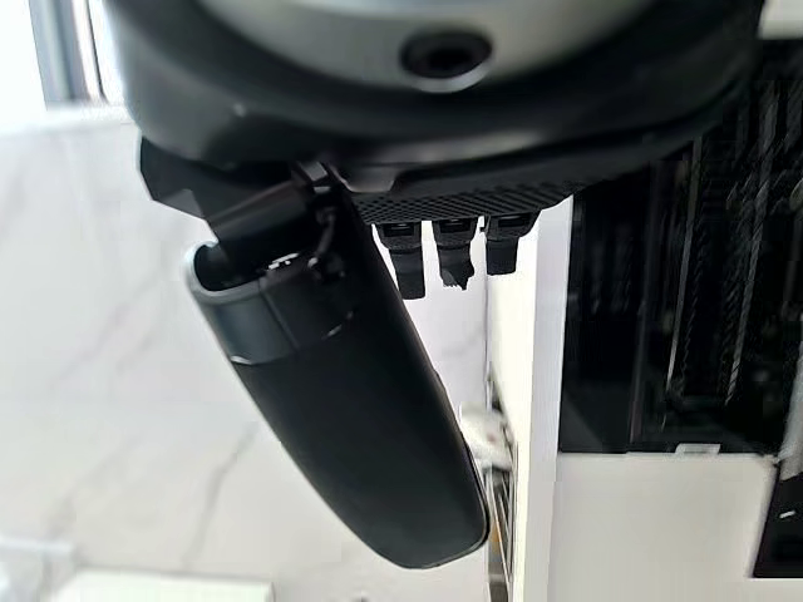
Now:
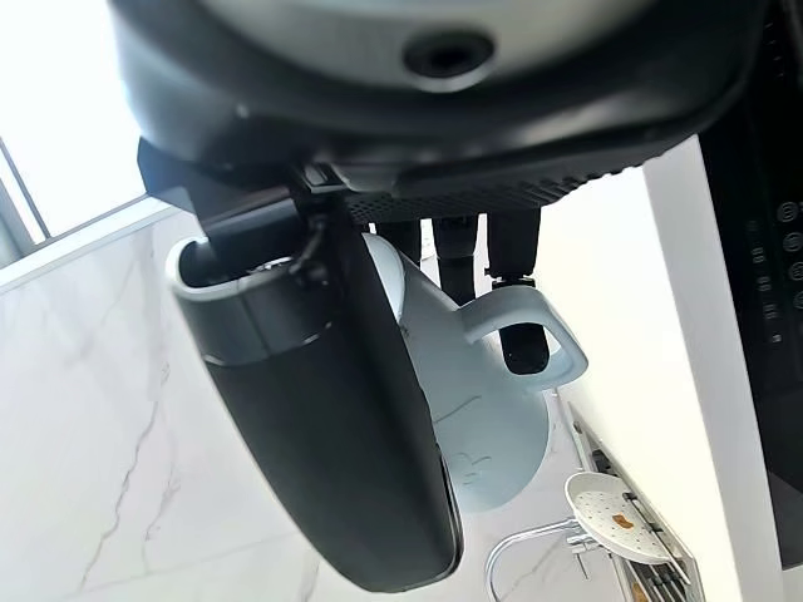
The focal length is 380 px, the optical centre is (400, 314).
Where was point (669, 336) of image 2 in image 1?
[527, 292]
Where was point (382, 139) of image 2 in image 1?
on the gripper
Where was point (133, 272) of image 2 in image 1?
hidden
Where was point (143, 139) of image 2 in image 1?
on the gripper
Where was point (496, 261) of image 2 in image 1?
on the gripper
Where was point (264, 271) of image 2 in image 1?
moved
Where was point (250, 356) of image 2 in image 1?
on the gripper
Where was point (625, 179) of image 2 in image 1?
hidden
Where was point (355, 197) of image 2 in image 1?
on the gripper
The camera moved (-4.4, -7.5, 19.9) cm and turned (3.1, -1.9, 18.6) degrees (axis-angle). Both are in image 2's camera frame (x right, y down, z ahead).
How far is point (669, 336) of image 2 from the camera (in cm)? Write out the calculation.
Match in image 1: (527, 292)
Lens distortion: small
Corrected for the turn = (527, 292) rotated by (-3.1, 1.9, -18.6) degrees = (530, 270)
Disparity in x = 530 - 669 = -139 px
Pixels from centre = 530 - 400 = 130 px
Depth = (focal length · move right - pixels from centre · move ahead) / disparity = (380 · (-4.4) - 130 · 19.9) / (-139) = (-1672 - 2587) / (-139) = -4259 / (-139) = 30.6 cm
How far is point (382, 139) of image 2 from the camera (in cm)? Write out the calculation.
Match in image 1: it moves with the camera, so can't triangulate
Depth ≈ 5.5 cm
